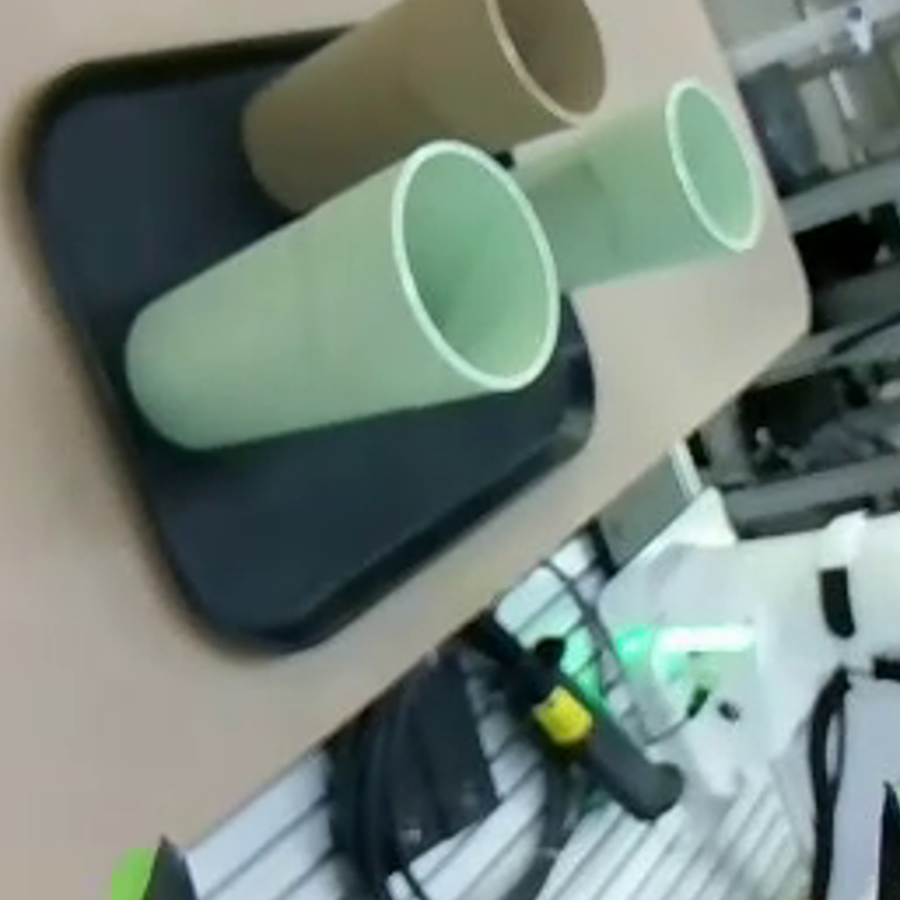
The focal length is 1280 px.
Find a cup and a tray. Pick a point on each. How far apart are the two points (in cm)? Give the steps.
Cup: pixel (481, 61), depth ≈ 49.8 cm
Tray: pixel (285, 534), depth ≈ 54.8 cm
Offset in the image plane ≈ 21.2 cm
Depth offset = 54.8 − 49.8 = 5.0 cm
Total distance = √(offset in the image plane² + depth offset²) = √(21.2² + 5.0²) = 21.8 cm
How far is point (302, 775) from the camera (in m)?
0.710
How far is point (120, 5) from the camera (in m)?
0.545
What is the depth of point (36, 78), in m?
0.498
